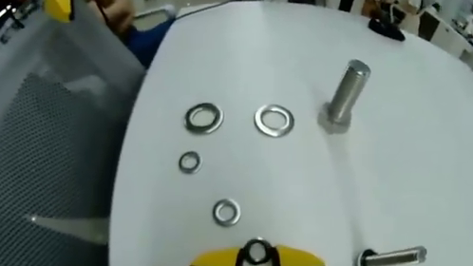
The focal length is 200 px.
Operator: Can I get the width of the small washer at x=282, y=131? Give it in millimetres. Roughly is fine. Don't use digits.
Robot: Thirty-five millimetres.
